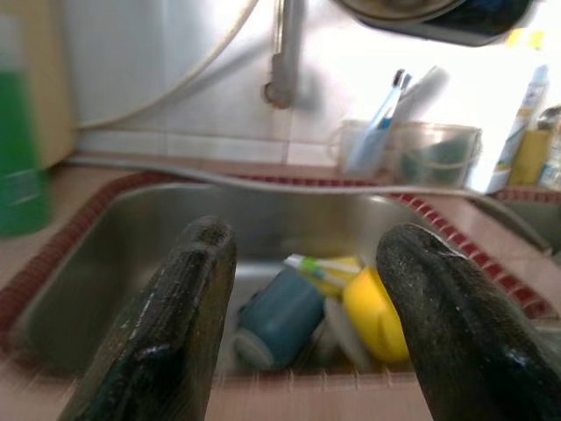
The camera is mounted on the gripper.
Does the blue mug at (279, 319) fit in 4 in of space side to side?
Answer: Yep.
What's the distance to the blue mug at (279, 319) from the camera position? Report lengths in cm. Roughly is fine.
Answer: 40 cm.
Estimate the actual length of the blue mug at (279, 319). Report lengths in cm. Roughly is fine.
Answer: 11 cm.
